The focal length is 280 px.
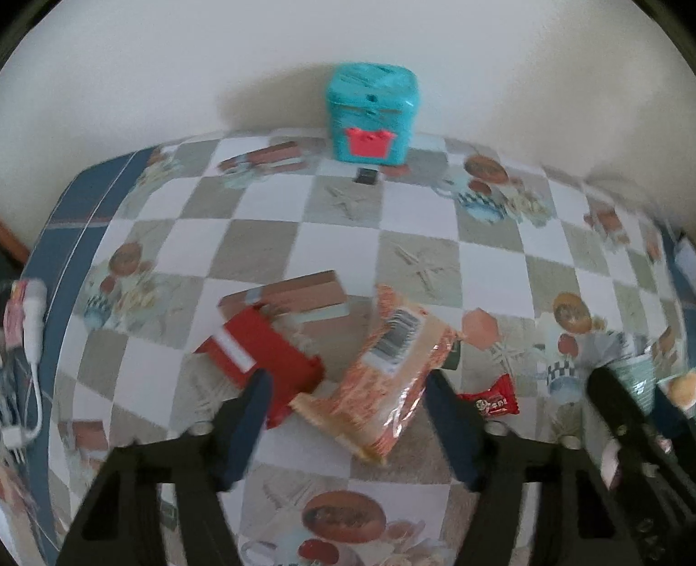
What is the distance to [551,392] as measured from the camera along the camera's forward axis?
0.157 m

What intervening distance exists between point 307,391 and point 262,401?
6.3cm

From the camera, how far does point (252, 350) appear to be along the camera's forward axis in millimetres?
152

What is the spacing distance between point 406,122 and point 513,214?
0.133 metres

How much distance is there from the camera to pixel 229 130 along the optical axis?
11.72 inches

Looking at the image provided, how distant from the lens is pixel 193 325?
0.185 metres

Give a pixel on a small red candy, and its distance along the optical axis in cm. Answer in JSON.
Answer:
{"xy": [495, 399], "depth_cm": 14.7}

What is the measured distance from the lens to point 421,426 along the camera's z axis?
15.4cm

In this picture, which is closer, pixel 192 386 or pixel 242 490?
pixel 242 490

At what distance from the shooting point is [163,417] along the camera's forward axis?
152mm

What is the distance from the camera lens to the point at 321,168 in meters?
0.259

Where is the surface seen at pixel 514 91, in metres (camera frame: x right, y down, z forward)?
(0.178, -0.211, 0.208)

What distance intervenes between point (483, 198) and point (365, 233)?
129mm

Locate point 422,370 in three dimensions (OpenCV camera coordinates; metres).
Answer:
(0.040, 0.046, 0.141)

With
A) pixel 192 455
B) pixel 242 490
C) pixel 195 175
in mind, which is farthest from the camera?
pixel 195 175

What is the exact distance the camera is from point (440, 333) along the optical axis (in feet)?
0.494

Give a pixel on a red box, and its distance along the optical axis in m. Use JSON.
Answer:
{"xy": [261, 358], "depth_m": 0.150}

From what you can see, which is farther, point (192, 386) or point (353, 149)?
point (353, 149)

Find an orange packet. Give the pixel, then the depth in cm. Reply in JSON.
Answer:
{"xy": [393, 367], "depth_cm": 13.4}

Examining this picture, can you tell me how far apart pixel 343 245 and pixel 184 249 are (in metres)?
0.141
